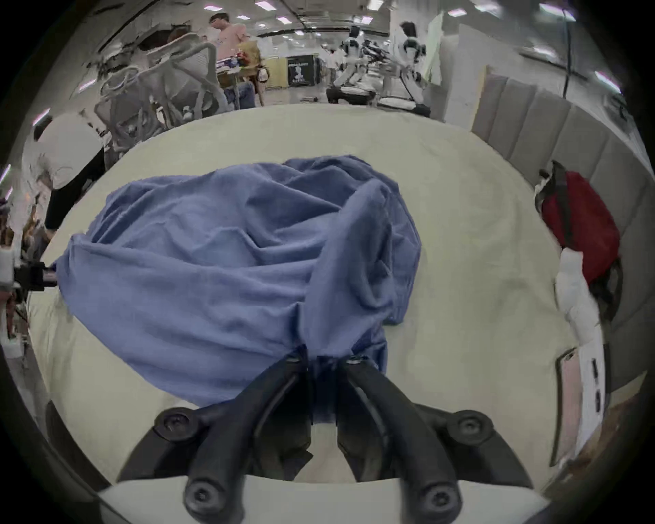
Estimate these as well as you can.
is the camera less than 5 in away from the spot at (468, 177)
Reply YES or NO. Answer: NO
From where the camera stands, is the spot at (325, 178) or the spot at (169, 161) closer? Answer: spot at (325, 178)
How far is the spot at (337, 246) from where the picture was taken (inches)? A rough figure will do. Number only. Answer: 5
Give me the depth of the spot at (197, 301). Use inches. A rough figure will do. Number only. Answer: 5
